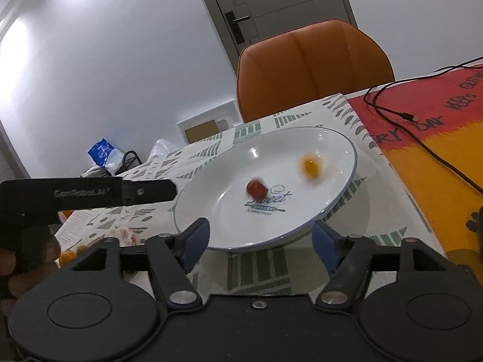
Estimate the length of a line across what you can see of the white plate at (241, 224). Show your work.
Real span: about 19.2 cm
Opposite edges: (178, 230), (355, 150)
Span in the image = sqrt((355 - 178)^2 + (230 - 150)^2) = 194 px
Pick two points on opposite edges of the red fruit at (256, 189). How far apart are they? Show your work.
Real span: about 2.5 cm
Opposite edges: (249, 182), (264, 197)
Span in the image = sqrt((264 - 249)^2 + (197 - 182)^2) = 21 px
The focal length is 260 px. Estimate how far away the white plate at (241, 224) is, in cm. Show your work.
Distance from the camera = focal length * real span / span in the image = 260 * 19.2 / 194 = 25.7 cm
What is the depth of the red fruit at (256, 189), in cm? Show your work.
Distance from the camera = focal length * real span / span in the image = 260 * 2.5 / 21 = 31.0 cm
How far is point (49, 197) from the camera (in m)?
0.112
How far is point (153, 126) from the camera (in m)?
1.825
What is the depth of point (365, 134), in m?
0.294
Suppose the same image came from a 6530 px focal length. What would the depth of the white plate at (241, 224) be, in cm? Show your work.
Distance from the camera = focal length * real span / span in the image = 6530 * 19.2 / 194 = 646.3 cm
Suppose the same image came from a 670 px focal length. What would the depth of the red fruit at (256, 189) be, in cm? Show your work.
Distance from the camera = focal length * real span / span in the image = 670 * 2.5 / 21 = 79.8 cm
